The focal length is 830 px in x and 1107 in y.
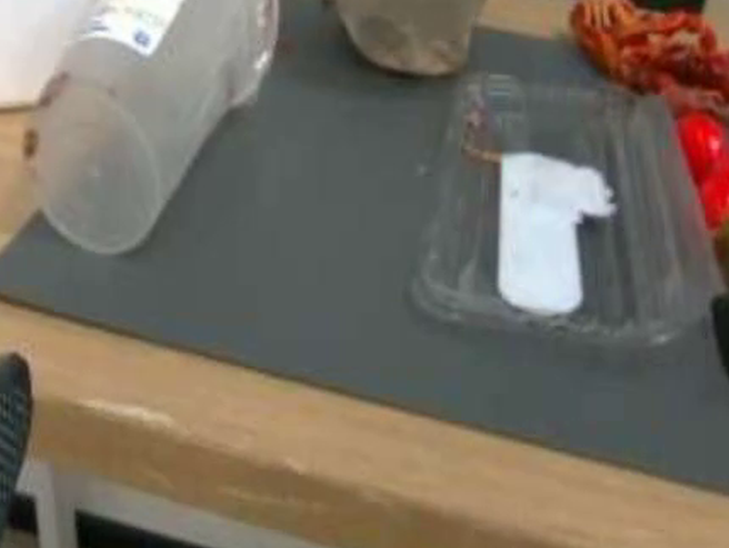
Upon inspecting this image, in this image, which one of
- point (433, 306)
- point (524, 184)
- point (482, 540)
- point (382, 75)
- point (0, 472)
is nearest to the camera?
point (0, 472)

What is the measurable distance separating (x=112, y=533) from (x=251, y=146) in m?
0.91

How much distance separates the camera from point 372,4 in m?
0.49

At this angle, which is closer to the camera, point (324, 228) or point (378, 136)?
point (324, 228)

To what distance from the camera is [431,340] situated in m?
0.32

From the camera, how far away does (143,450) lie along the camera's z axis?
0.27 m

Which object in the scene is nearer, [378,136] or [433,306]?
[433,306]

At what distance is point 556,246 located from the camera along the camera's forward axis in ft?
1.24

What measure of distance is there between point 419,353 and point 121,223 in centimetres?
12.3

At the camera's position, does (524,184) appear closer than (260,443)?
No

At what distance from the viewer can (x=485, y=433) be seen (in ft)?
0.93

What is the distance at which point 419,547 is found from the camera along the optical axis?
259 mm

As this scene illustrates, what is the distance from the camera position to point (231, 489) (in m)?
0.27

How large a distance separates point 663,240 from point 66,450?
246 millimetres

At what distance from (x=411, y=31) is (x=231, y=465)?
0.952 ft

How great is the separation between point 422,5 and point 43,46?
0.21 metres

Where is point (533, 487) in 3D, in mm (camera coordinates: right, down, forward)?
(53, 51, 268)

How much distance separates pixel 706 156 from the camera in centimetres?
44.2

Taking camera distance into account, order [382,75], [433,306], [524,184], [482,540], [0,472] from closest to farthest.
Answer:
[0,472], [482,540], [433,306], [524,184], [382,75]

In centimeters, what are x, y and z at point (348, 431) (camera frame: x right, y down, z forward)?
(-0.6, 3.9, 27.5)

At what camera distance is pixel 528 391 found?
0.30m

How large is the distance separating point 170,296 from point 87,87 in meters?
0.07

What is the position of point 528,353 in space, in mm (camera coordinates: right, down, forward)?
(61, 23, 321)
